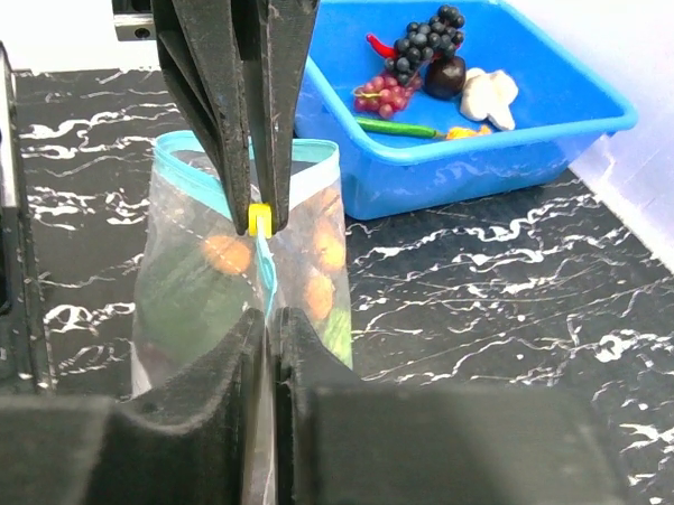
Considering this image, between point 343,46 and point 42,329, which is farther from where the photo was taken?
point 343,46

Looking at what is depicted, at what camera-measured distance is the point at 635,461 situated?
0.107ft

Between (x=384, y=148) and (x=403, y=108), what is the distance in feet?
0.92

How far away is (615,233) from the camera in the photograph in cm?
66.1

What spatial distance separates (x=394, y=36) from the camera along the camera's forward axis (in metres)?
0.69

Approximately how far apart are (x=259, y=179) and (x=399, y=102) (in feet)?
1.74

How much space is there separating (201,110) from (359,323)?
32.3 centimetres

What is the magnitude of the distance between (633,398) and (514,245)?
593 mm

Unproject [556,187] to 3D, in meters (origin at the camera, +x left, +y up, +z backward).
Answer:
(-0.300, 0.089, -0.696)

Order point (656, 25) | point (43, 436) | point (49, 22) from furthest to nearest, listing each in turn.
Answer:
point (656, 25), point (49, 22), point (43, 436)

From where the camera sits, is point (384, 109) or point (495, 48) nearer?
point (384, 109)

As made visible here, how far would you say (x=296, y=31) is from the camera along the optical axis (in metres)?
0.15

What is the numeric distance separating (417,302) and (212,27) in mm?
400

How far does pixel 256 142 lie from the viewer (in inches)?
6.79

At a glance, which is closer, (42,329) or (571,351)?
(42,329)

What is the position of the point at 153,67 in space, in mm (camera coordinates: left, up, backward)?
(254, 255, -652)

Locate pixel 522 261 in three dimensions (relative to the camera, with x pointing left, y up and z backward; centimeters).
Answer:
(-21.3, -1.1, -58.4)

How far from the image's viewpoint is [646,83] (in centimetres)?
65.9

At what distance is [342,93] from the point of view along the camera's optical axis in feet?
2.29

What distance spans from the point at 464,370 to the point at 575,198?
1.161ft

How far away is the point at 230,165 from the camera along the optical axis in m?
0.16

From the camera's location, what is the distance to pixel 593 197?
2.301ft

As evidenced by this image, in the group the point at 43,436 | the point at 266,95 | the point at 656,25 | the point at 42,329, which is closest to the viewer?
the point at 43,436
